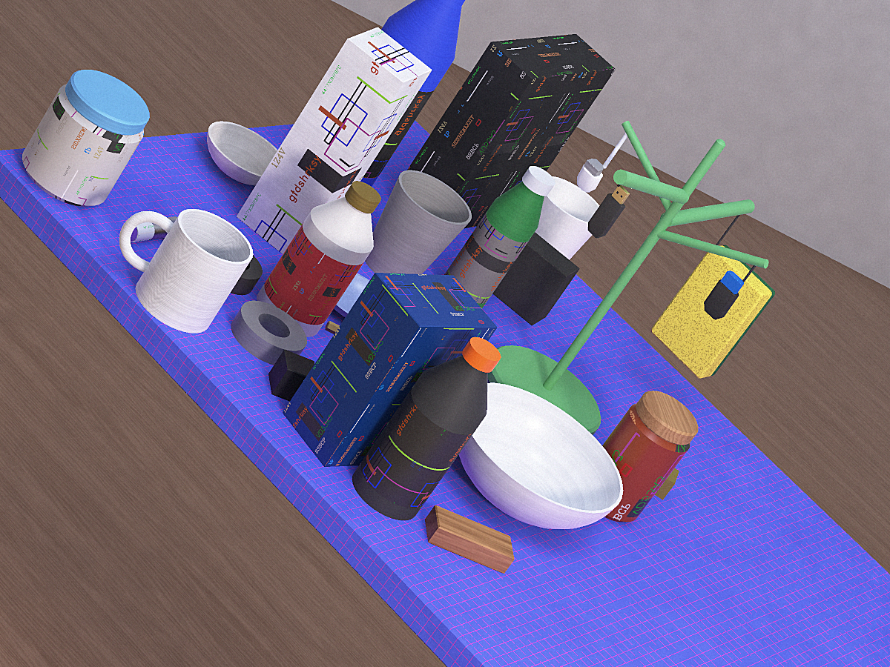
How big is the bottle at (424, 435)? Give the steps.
True span ≈ 17.7 cm
Opposite edges: (374, 509), (489, 342)
Apparent span = √((489 − 374)² + (509 − 342)²) = 203 px
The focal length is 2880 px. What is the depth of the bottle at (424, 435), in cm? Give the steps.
Depth = focal length × true span / apparent span = 2880 × 17.7 / 203 = 251.1 cm
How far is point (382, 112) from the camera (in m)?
2.64
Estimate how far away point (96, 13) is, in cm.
505.6
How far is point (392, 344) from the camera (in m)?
2.41
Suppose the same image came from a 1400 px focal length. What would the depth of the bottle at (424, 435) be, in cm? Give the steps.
Depth = focal length × true span / apparent span = 1400 × 17.7 / 203 = 122.1 cm
